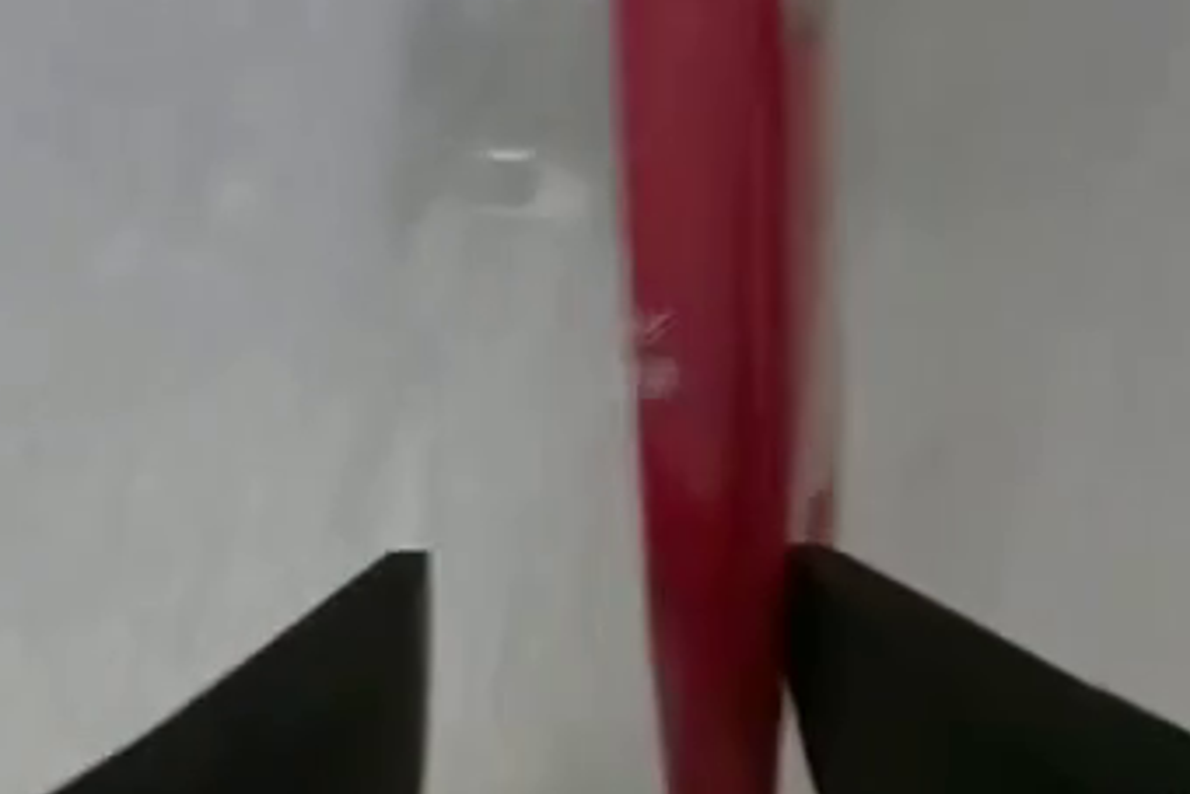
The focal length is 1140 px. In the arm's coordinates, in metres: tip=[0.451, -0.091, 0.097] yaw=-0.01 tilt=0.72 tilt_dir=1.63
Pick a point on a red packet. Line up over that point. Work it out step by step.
Red packet: pixel (726, 369)
Where the gripper would land: (602, 718)
Error right in the picture ≈ 0.011 m
Error up in the picture ≈ 0.020 m
Picture right, in the arm's axes = (cos(yaw), sin(yaw)) = (cos(-0.01), sin(-0.01)) = (1.000, -0.010)
Picture up, in the arm's axes = (-sin(yaw), cos(yaw)) = (0.010, 1.000)
Move = error right × picture right + error up × picture up = 0.011 × (1.000, -0.010) + 0.020 × (0.010, 1.000) = (0.011, 0.020) m
Target = tip + move = (0.451, -0.091) + (0.011, 0.020) = (0.462, -0.071) m
Length of the move = √(0.011² + 0.020²) = 0.023 m
Lined up before moving (within 0.02 m)? 0.023 ≥ 0.02, so no
